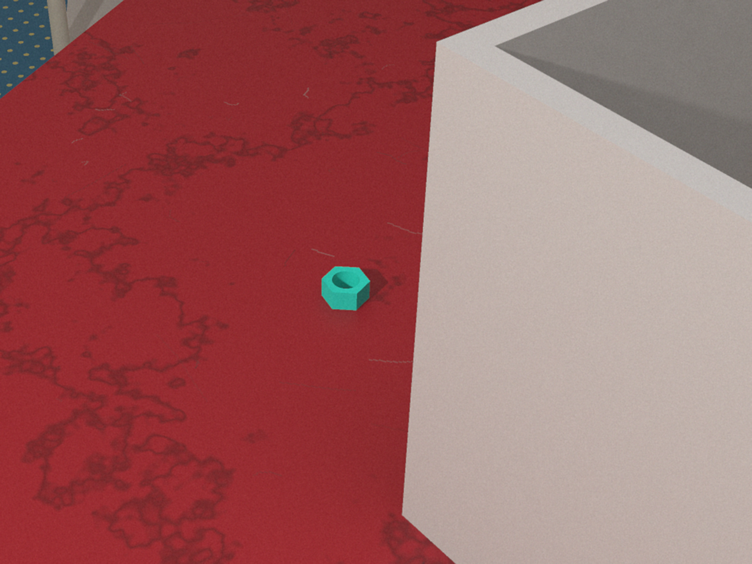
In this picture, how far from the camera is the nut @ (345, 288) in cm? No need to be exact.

51 cm.

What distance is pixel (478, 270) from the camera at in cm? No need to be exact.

33 cm.

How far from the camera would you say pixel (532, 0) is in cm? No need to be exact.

71 cm.

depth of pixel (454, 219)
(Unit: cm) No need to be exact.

33 cm.

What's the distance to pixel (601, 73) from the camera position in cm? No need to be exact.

35 cm.

